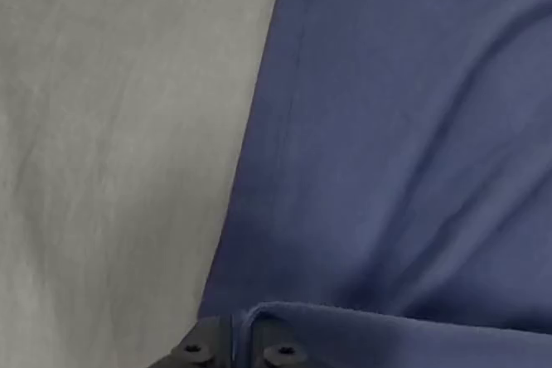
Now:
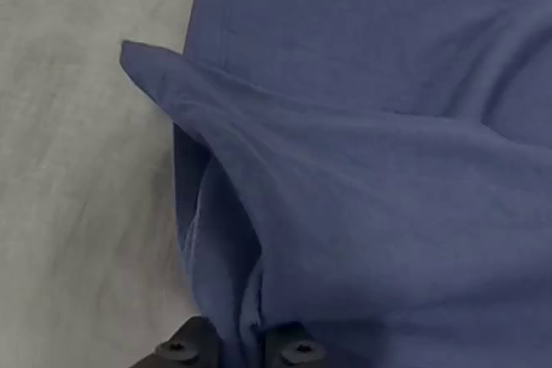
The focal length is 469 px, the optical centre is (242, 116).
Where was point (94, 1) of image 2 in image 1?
out of view
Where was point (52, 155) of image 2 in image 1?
[184, 22]
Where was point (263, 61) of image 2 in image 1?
out of view
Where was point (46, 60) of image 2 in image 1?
out of view
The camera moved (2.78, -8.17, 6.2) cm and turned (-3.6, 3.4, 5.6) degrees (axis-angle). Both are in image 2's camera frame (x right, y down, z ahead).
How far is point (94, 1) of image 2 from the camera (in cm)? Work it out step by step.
In image 1: out of view, so can't triangulate
Depth ≈ 24.0 cm
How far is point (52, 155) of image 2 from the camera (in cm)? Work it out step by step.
In image 1: (184, 22)
Lens distortion: too large to triangulate
Depth ≈ 19.1 cm
